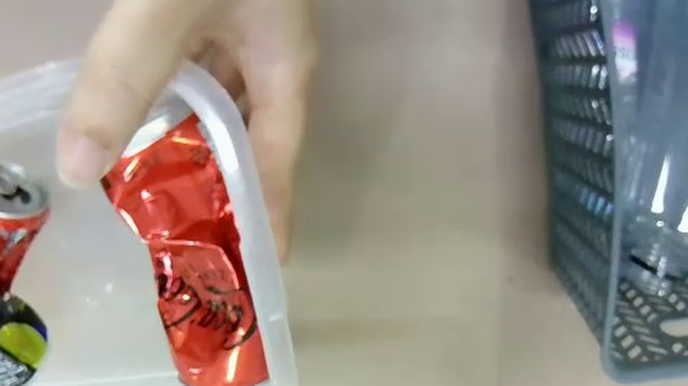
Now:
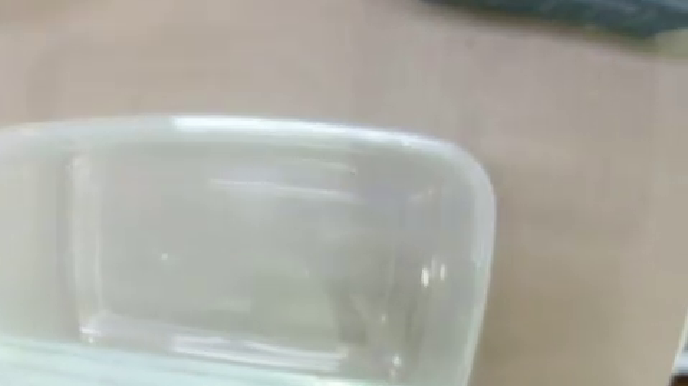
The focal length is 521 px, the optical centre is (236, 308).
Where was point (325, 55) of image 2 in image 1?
[467, 335]
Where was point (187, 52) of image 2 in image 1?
[331, 338]
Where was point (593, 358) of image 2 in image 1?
out of view
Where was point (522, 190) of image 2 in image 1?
out of view
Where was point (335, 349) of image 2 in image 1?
out of view
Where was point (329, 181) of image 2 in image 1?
out of view
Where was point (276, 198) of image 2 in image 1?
out of view
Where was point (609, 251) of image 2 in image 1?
out of view
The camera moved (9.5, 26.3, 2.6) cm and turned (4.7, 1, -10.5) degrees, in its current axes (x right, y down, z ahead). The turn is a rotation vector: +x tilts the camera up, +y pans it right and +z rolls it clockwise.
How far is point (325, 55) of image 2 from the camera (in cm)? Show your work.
Same point in image 1: (467, 335)
Lens distortion: too large to triangulate
Estimated depth: about 34.1 cm
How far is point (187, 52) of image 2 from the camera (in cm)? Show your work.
Same point in image 1: (331, 338)
Lens distortion: too large to triangulate
Estimated depth: about 36.5 cm
